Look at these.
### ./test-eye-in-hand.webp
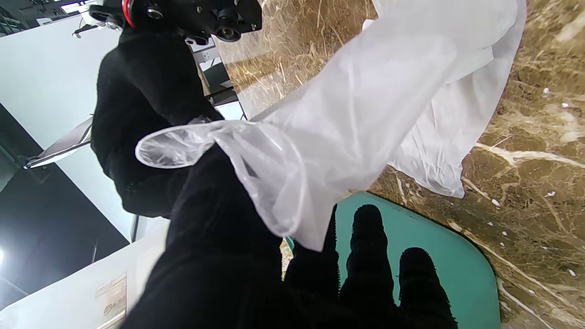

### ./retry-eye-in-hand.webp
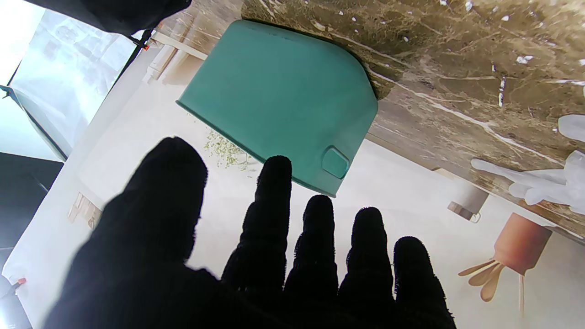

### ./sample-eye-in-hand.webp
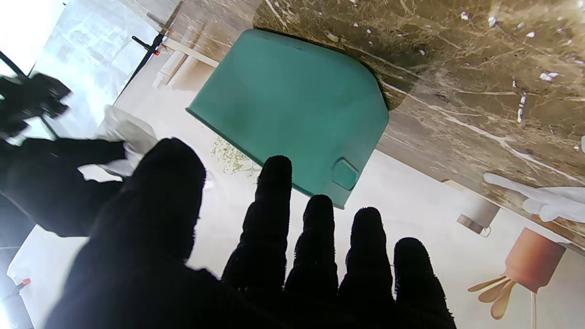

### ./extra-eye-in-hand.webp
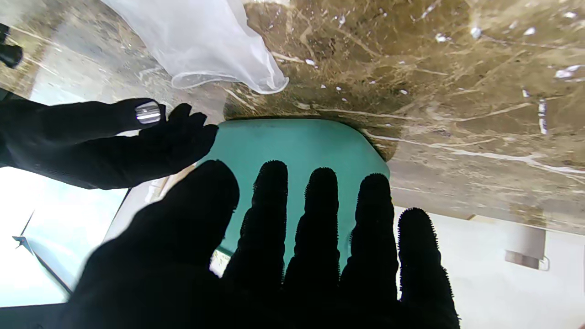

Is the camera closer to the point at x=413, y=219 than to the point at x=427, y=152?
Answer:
Yes.
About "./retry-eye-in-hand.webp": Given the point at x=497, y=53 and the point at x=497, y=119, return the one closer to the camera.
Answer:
point at x=497, y=53
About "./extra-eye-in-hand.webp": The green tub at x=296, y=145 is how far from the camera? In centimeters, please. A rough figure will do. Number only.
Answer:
24
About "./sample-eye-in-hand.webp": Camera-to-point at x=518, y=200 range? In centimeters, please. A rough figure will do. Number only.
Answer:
36
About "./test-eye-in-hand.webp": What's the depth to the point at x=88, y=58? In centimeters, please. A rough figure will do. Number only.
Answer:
235
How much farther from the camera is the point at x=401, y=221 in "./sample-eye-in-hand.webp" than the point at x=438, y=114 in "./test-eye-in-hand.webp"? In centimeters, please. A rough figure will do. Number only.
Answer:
35
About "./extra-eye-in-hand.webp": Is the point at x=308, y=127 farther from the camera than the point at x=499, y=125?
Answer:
Yes.
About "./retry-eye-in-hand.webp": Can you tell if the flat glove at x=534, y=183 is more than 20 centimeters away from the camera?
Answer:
Yes.
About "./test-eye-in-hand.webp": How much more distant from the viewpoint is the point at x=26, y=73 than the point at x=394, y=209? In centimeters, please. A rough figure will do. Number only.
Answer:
196
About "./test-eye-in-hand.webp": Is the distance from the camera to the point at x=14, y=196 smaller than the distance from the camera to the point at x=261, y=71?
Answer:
No.
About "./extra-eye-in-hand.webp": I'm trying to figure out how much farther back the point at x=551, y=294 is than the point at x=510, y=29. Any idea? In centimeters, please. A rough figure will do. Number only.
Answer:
29
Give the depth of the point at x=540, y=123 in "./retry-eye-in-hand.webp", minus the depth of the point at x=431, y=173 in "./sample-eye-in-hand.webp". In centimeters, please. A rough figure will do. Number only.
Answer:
-32
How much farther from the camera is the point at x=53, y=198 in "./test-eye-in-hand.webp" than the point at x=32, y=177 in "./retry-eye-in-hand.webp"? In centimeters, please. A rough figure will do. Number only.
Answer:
41
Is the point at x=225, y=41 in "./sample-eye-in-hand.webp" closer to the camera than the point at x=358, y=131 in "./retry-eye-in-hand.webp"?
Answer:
No.
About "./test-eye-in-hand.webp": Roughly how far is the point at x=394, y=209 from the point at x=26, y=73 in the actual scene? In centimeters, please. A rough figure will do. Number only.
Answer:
344
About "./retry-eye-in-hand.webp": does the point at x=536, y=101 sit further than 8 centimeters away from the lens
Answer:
Yes.
